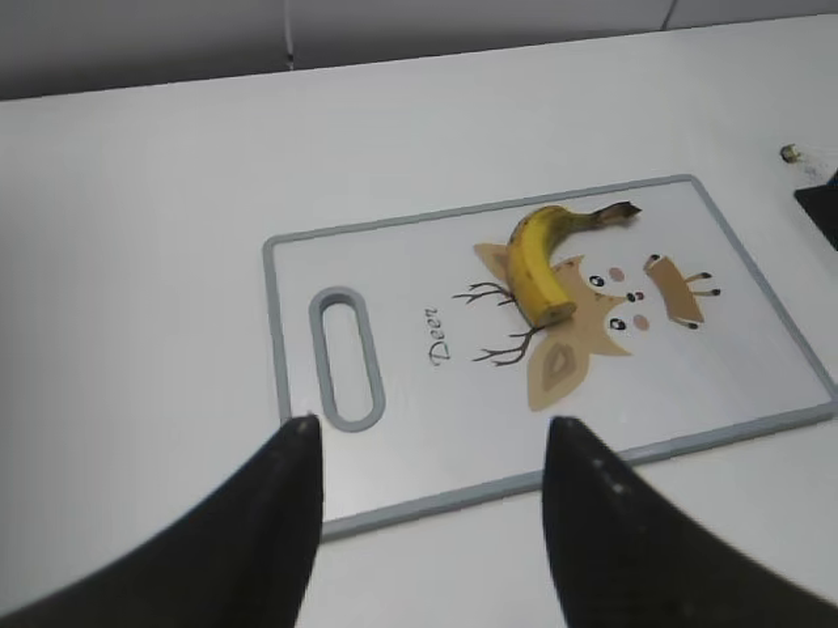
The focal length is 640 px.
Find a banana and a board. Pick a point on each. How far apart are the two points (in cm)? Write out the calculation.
Banana: at (545, 304), depth ≈ 43.6 cm
Board: at (678, 356), depth ≈ 44.9 cm
Gap in the image plane ≈ 10.2 cm
Depth gap = 44.9 - 43.6 = 1.3 cm
Total distance = √(gap in the image plane² + depth gap²) = √(10.2² + 1.3²) = 10.3 cm
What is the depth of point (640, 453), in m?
0.409
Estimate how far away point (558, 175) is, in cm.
54.8
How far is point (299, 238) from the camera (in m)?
0.493
